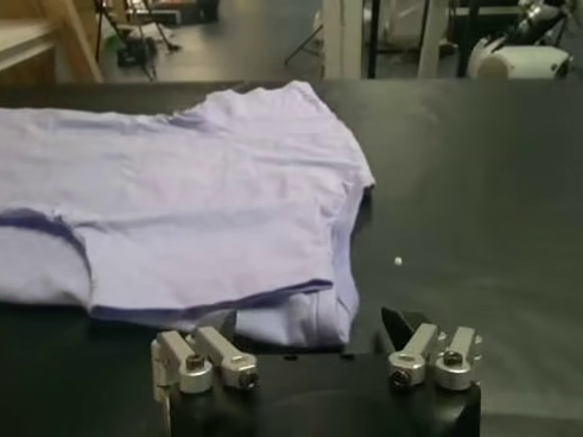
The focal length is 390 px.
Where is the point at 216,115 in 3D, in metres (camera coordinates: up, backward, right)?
(0.124, -0.476, -0.090)

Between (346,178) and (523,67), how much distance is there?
2.520 meters

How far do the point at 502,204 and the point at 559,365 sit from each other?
0.152m

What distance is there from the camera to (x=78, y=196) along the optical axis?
1.180ft

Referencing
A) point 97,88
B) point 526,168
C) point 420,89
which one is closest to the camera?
point 526,168

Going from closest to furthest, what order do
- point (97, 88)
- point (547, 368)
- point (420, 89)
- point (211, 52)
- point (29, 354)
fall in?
point (547, 368), point (29, 354), point (420, 89), point (97, 88), point (211, 52)

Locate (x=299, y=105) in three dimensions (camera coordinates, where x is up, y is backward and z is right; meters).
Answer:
(0.146, -0.509, 0.011)

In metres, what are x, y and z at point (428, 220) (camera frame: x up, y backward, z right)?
(-0.002, -0.320, 0.112)

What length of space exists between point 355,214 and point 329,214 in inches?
0.96

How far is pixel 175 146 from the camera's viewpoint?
42.9 cm

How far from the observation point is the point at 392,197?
0.348 m

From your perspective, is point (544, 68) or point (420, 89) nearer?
point (420, 89)

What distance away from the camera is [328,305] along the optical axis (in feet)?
0.812

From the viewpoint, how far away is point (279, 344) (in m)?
0.244

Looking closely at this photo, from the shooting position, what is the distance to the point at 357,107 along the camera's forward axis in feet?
1.660

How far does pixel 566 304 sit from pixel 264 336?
192mm

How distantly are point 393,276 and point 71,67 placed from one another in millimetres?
1257

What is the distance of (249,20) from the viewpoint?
15.330 feet

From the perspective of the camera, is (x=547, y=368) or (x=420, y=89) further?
(x=420, y=89)

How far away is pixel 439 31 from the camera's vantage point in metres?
1.314

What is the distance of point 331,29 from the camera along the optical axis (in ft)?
3.838

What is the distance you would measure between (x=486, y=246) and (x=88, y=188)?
35.0 cm

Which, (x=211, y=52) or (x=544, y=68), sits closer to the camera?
(x=544, y=68)
